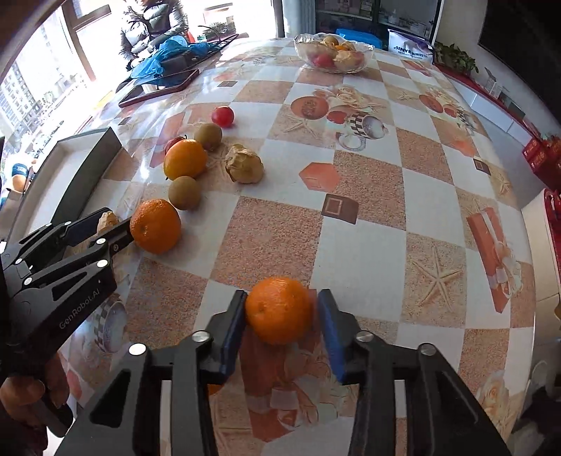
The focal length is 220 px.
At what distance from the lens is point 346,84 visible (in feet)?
0.756

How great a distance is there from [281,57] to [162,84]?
215mm

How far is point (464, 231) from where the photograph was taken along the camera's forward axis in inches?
5.42

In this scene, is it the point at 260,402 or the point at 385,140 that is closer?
the point at 260,402

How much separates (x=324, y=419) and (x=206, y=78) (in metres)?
0.429

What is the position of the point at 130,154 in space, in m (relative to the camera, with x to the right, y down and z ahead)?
(-0.178, -0.100, 0.194)

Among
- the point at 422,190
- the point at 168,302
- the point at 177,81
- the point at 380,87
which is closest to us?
the point at 168,302

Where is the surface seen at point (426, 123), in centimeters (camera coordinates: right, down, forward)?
(17.8, -14.4, 19.6)

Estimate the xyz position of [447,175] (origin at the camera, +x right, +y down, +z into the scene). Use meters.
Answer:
(0.163, -0.064, 0.162)

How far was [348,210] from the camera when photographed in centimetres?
14.9

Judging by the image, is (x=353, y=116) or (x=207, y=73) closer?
(x=353, y=116)

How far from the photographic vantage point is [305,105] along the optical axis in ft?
0.675

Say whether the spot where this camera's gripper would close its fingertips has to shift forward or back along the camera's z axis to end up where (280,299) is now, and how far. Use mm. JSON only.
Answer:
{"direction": "back", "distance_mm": 29}

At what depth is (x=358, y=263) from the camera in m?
0.134

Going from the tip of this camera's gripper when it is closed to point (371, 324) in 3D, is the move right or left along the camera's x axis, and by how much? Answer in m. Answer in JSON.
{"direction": "right", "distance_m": 0.054}

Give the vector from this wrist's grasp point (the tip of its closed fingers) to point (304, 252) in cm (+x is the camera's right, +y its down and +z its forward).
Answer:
(1.3, -2.9, 1.0)

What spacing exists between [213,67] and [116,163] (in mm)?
244

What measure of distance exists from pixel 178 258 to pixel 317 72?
1.013ft

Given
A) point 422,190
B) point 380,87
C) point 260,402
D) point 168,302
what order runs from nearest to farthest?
point 260,402 < point 168,302 < point 422,190 < point 380,87

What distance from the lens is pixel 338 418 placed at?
95mm

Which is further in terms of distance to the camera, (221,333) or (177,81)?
(177,81)

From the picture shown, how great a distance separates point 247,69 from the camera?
0.261 m

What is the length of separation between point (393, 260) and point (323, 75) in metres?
0.276

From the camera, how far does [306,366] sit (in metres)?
0.111

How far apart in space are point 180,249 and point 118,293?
6.8 centimetres

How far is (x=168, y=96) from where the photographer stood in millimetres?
249

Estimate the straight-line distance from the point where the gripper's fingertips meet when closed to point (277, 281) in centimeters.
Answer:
2.7
